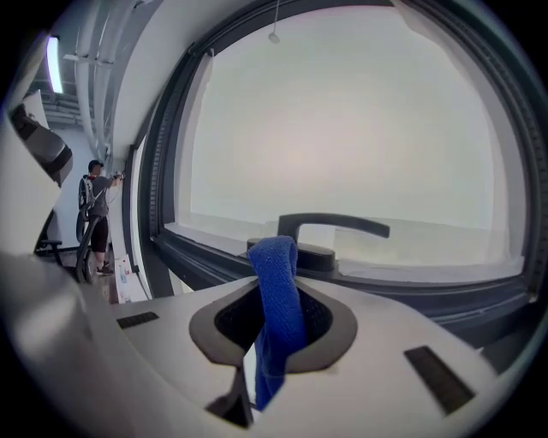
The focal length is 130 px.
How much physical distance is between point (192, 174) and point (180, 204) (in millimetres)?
107

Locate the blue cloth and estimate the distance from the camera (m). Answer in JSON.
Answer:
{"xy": [276, 295], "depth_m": 0.074}

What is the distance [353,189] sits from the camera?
14.4 centimetres

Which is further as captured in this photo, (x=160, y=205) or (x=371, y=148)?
(x=160, y=205)

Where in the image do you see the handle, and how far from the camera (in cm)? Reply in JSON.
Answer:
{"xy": [330, 219], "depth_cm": 13.0}

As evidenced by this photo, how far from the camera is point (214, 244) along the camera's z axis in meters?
0.214

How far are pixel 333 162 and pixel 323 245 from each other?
0.113m

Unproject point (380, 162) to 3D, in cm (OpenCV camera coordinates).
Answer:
(12.8, -6.5, 12.5)

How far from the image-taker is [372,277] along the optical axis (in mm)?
109

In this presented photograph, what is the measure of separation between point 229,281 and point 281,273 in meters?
0.101

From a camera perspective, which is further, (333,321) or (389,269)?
(389,269)

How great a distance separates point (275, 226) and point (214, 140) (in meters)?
0.249

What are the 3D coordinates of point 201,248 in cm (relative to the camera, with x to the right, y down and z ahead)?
(-12.6, 5.6, 19.8)

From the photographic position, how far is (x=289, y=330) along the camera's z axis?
0.064 metres

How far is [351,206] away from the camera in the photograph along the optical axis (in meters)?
0.147

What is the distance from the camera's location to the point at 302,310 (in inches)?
2.99

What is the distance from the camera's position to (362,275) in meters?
0.116

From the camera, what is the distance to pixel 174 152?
0.320 m

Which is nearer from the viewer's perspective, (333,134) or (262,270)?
(262,270)
